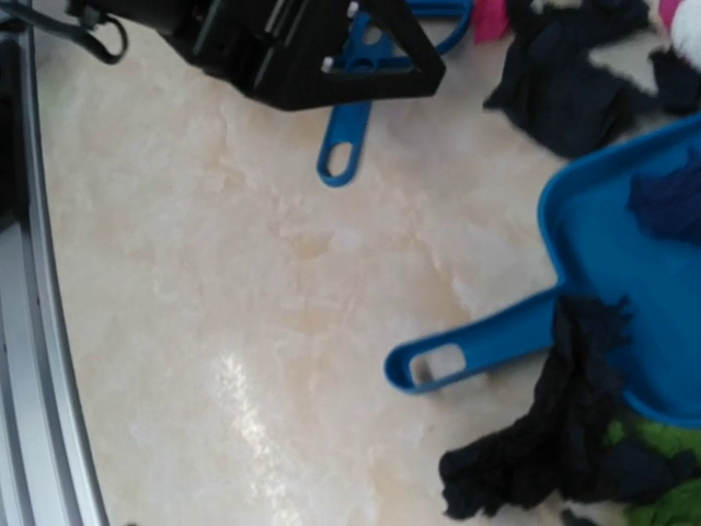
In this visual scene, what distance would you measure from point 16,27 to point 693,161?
50.4cm

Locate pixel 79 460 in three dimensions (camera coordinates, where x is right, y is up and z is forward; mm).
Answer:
(-131, -97, 251)

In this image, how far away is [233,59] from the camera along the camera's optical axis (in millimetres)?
187

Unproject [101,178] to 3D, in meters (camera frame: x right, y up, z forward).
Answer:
(-0.147, 0.052, 0.320)

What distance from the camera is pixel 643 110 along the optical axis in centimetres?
23.7

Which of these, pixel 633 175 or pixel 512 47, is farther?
pixel 512 47

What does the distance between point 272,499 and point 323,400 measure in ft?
0.153

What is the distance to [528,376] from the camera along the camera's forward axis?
0.213m

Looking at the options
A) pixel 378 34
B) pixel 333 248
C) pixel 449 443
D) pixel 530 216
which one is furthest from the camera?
pixel 378 34

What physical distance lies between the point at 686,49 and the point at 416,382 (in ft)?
0.642

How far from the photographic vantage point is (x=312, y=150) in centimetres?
28.3

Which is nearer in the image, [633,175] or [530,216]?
[633,175]

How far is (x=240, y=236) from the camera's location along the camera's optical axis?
0.275 m

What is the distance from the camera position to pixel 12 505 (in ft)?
0.819

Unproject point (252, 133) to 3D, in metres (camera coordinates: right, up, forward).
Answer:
(-0.051, 0.071, 0.299)

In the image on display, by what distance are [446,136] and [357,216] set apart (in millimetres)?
59

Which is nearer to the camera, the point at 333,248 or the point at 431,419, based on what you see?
the point at 431,419

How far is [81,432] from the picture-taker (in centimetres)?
25.7

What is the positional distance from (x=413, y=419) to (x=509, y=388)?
40 mm

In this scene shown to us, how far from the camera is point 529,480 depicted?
183 mm

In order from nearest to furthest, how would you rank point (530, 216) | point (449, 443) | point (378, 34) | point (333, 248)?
point (449, 443)
point (530, 216)
point (333, 248)
point (378, 34)

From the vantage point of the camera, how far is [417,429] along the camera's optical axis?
0.216 metres

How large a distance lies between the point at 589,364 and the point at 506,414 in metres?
0.043
